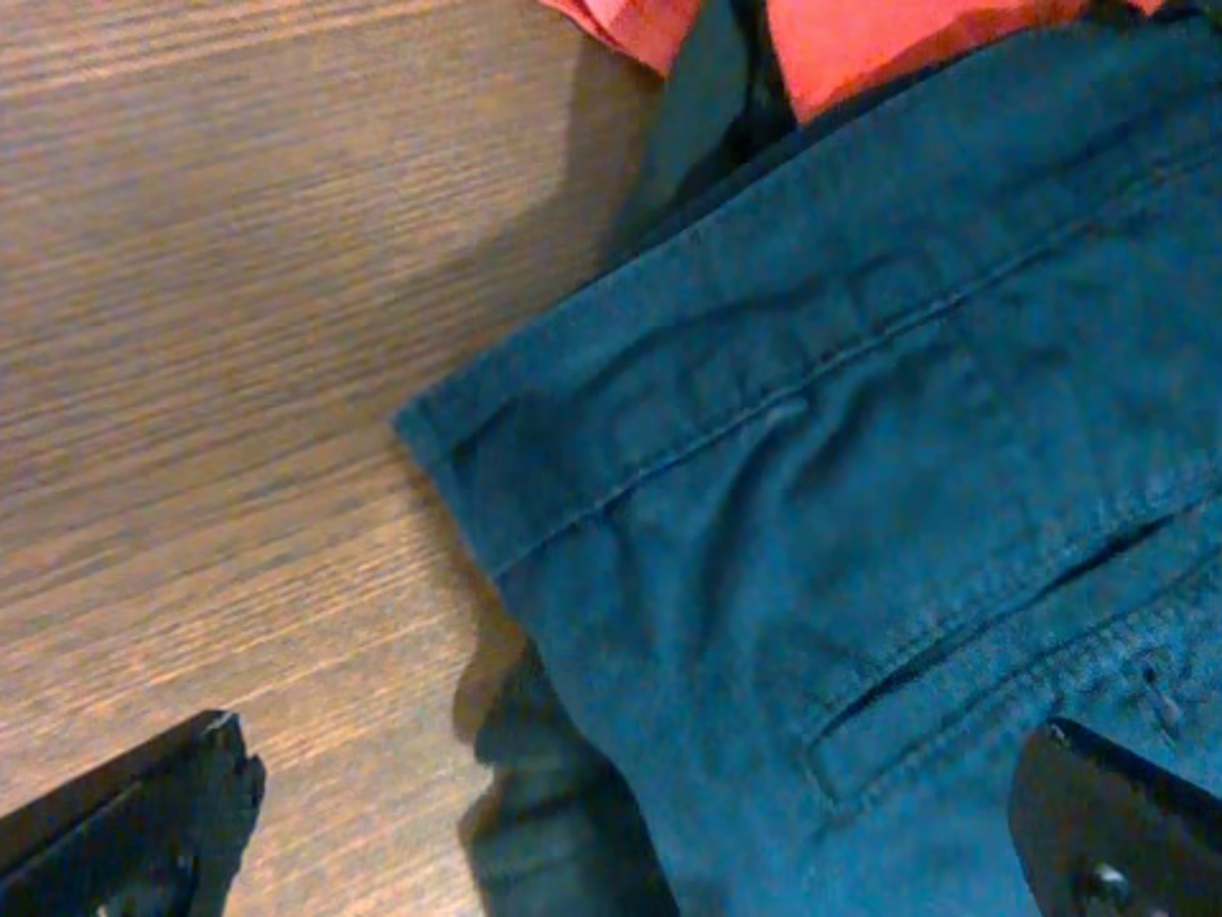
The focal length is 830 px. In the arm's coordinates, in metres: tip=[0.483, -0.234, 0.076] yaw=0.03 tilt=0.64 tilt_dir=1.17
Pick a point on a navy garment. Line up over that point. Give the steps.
Navy garment: pixel (940, 469)
Where the gripper would land: (527, 686)
Gap right in the picture ≈ 0.070 m
Gap up in the picture ≈ 0.041 m
Picture right, in the arm's axes = (cos(yaw), sin(yaw)) = (cos(0.03), sin(0.03)) = (1.000, 0.030)
Picture up, in the arm's axes = (-sin(yaw), cos(yaw)) = (-0.030, 1.000)
Move = gap right × picture right + gap up × picture up = 0.070 × (1.000, 0.030) + 0.041 × (-0.030, 1.000) = (0.069, 0.043) m
Goal = tip + move = (0.483, -0.234) + (0.069, 0.043) = (0.552, -0.191) m
Distance to move = √(0.069² + 0.043²) = 0.081 m
Already lined up (within 0.02 m)? 0.081 ≥ 0.02, so no
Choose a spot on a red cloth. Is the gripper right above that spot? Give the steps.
Red cloth: pixel (856, 42)
Where the gripper would land: (527, 686)
Gap right in the picture ≈ 0.061 m
Gap up in the picture ≈ 0.131 m
Picture right, in the arm's axes = (cos(yaw), sin(yaw)) = (cos(0.03), sin(0.03)) = (1.000, 0.030)
Picture up, in the arm's axes = (-sin(yaw), cos(yaw)) = (-0.030, 1.000)
Move = gap right × picture right + gap up × picture up = 0.061 × (1.000, 0.030) + 0.131 × (-0.030, 1.000) = (0.057, 0.133) m
Goal = tip + move = (0.483, -0.234) + (0.057, 0.133) = (0.540, -0.101) m
Distance to move = √(0.057² + 0.133²) = 0.145 m
Lined up (within 0.02 m)? 0.145 ≥ 0.02, so no
